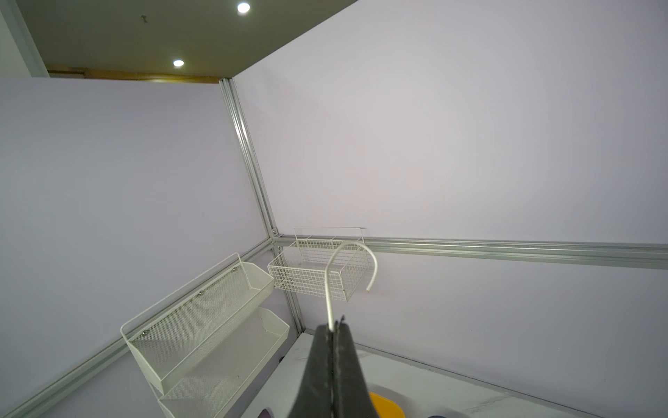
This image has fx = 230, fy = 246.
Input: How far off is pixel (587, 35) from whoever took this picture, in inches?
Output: 14.4 inches.
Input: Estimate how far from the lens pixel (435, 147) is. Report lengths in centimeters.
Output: 52.9 centimeters.
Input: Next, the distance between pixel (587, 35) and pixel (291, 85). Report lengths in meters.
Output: 0.602 meters.
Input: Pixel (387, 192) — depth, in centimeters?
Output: 62.4 centimeters.
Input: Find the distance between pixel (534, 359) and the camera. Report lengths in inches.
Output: 22.3 inches.
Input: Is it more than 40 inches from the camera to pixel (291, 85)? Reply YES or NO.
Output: NO.
